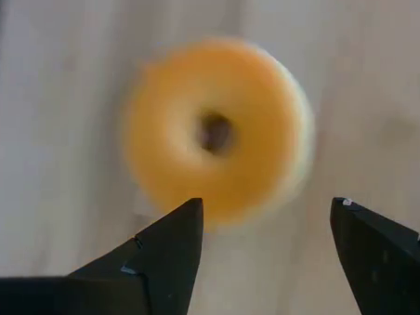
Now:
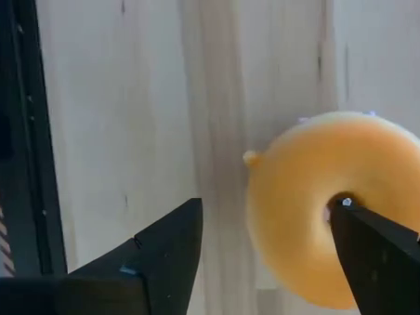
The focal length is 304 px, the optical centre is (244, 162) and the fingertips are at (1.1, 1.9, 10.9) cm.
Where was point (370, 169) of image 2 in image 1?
[238, 93]
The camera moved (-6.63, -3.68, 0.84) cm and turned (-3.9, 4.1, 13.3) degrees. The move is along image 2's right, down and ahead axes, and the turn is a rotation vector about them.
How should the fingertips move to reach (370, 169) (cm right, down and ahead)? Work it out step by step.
Same point in image 1: (238, 93)
Lens distortion: small
With the camera's turn undone = (238, 93) rotated by (3.9, -4.1, -13.3) degrees = (198, 76)
Disparity in x = 198 - 370 = -172 px
Pixels from centre = 198 - 244 = -46 px
Depth = (focal length * move right - pixels from centre * move ahead) / disparity = (304 * (-6.63) - (-46) * 0.84) / (-172) = (-2015.52 - (-38.64)) / (-172) = -1976.88 / (-172) = 11.5 cm
Right of the camera = (x - centre x) * depth / focal length = (370 - 244) * 11.5 / 304 = 4.8 cm
Down from the camera = (y - centre y) * depth / focal length = (169 - 162) * 11.5 / 304 = 0.3 cm
From the fingertips = (right, down, depth) - fingertips = (4.8, 0.3, 11.5) - (1.1, 1.9, 10.9) = (3.7, -1.6, 0.6) cm
Would the fingertips close on that exact spot? maybe
